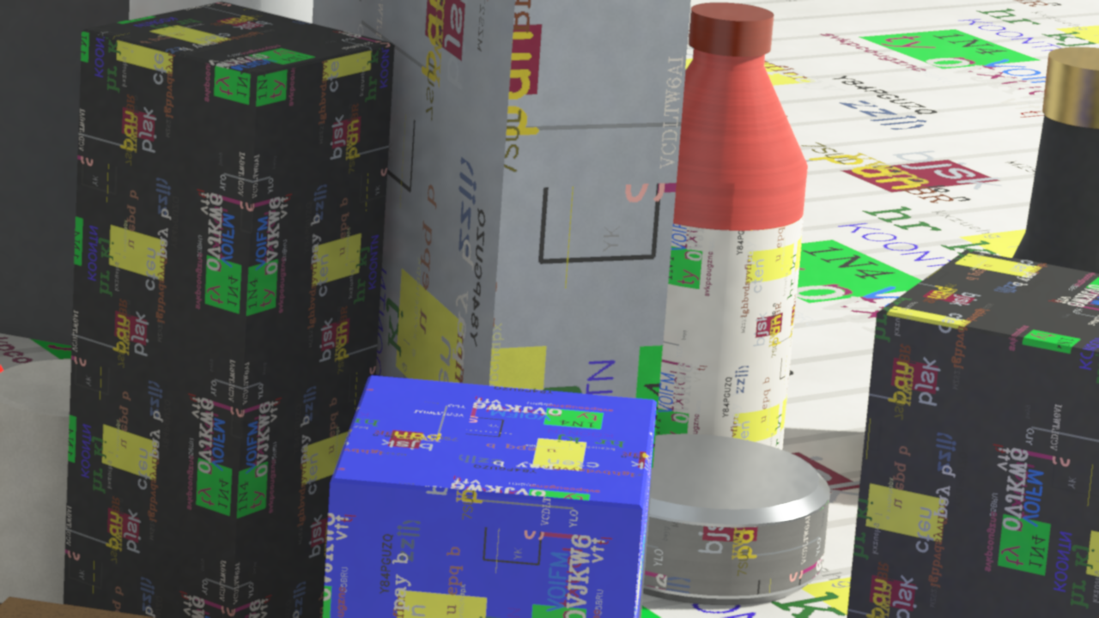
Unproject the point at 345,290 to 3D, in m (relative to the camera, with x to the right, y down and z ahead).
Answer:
(-0.063, -0.006, 1.170)

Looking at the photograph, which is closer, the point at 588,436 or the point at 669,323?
the point at 588,436

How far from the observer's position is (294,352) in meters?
1.156

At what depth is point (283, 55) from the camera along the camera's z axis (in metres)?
1.135

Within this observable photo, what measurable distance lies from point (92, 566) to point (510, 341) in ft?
0.571

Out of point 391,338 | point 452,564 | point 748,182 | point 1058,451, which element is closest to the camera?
point 452,564

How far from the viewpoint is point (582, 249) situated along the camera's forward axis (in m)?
1.107

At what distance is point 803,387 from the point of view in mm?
1529

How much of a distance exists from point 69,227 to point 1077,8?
0.929 m

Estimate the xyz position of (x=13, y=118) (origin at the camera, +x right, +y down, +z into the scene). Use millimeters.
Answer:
(-212, -75, 1498)

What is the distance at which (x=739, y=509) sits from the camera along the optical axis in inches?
50.54

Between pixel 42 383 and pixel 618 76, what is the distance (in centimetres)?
25.8

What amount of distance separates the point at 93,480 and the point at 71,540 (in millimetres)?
24

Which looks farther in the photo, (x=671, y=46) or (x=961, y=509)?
(x=671, y=46)

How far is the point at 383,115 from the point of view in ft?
3.821

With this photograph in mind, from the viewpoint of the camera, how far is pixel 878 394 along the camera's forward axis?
947 mm

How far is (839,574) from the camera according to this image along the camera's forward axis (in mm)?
1329

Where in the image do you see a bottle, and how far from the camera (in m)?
[731, 238], 1.349 m
